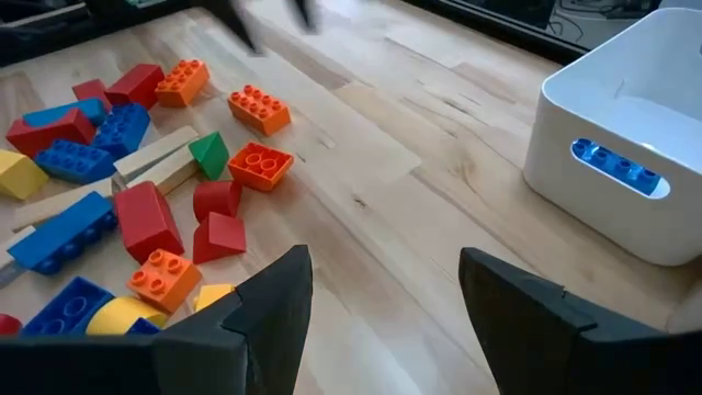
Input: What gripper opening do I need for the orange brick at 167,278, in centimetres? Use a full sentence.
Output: The physical width of the orange brick at 167,278 comes out to 3.6 cm.
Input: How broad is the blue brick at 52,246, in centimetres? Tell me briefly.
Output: The blue brick at 52,246 has a width of 3.0 cm.
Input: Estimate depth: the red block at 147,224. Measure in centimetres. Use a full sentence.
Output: The camera sees the red block at 147,224 at a depth of 25.3 cm.
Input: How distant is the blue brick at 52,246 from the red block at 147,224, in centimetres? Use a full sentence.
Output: A string stretched from the red block at 147,224 to the blue brick at 52,246 would measure 6.7 cm.
